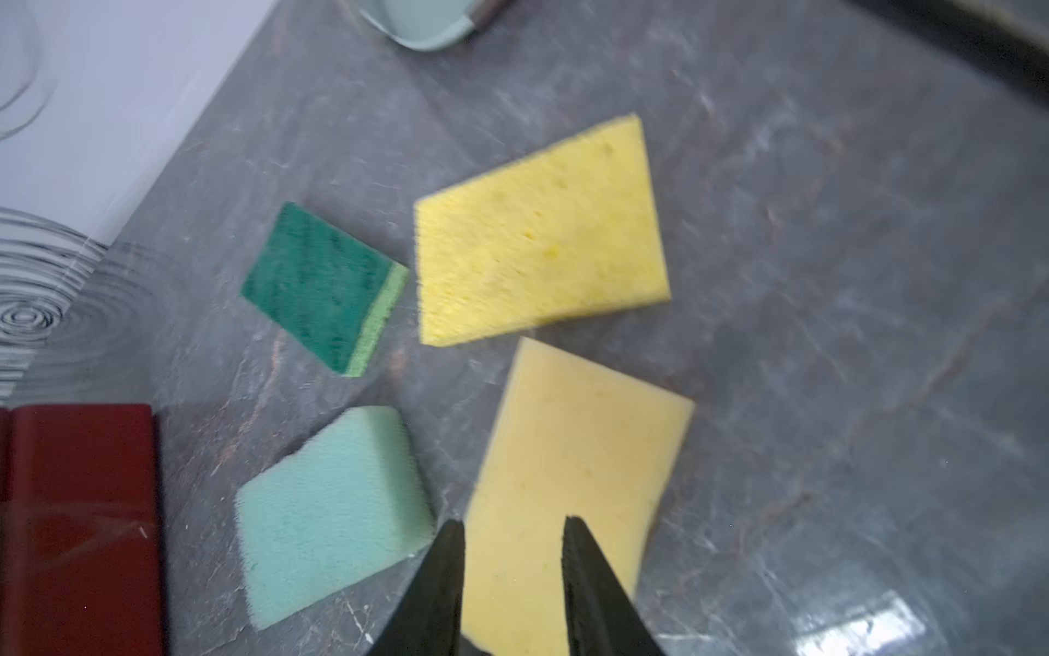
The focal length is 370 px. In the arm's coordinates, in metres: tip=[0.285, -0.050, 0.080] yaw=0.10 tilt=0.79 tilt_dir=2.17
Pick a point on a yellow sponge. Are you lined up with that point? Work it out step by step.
Yellow sponge: pixel (541, 247)
Where the gripper would land if it went straight down: (577, 494)
Error right in the picture ≈ -0.014 m
Error up in the picture ≈ 0.099 m
Picture right, in the arm's axes = (cos(yaw), sin(yaw)) = (cos(0.10), sin(0.10)) = (0.995, 0.100)
Picture up, in the arm's axes = (-sin(yaw), cos(yaw)) = (-0.100, 0.995)
Move = error right × picture right + error up × picture up = -0.014 × (0.995, 0.100) + 0.099 × (-0.100, 0.995) = (-0.024, 0.097) m
Target = tip + move = (0.285, -0.050) + (-0.024, 0.097) = (0.261, 0.047) m
Length of the move = √((-0.024)² + 0.097²) = 0.100 m
Lined up (within 0.02 m)? 0.100 ≥ 0.02, so no
